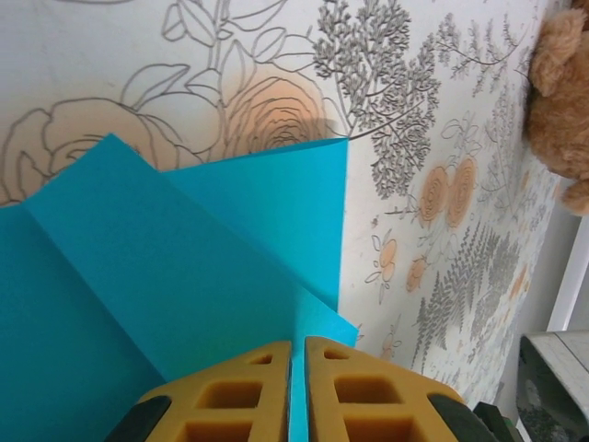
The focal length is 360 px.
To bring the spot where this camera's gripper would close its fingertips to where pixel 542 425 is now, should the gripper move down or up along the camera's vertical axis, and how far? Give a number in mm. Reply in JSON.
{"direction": "down", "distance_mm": 41}

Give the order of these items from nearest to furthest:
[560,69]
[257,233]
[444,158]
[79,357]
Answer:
[79,357]
[257,233]
[444,158]
[560,69]

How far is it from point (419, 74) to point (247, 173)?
87mm

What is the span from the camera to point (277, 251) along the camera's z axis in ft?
0.30

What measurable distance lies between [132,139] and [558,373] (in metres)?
0.14

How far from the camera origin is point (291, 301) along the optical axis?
0.10m

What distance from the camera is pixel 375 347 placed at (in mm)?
164

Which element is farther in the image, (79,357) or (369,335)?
(369,335)

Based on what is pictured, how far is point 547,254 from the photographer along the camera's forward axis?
62.4 cm

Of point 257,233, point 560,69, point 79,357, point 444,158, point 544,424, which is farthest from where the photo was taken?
point 560,69

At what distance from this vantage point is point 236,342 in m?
0.08

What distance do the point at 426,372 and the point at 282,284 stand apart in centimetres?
19.6

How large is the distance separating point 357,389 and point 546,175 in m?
0.45

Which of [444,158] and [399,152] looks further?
[444,158]

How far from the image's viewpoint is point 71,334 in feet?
0.20

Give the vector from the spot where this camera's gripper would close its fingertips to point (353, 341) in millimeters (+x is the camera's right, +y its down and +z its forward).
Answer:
(20, 6, 29)

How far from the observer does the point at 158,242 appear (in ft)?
0.22

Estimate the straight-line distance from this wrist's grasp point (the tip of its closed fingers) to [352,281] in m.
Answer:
0.04

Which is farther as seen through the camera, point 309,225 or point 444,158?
point 444,158

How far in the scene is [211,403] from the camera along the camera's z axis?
0.07 metres

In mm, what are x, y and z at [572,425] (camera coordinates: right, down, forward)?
(88, 64, 112)

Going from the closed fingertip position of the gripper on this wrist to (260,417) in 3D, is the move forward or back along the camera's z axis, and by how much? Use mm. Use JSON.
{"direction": "back", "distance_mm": 36}

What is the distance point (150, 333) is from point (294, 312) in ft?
0.13

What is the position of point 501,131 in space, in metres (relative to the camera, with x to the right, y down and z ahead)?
(0.133, -0.057, 0.227)

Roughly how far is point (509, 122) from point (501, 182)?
0.04 meters

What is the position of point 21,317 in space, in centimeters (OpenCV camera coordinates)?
(-4.1, 1.5, 5.4)

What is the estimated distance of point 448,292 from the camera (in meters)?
0.23
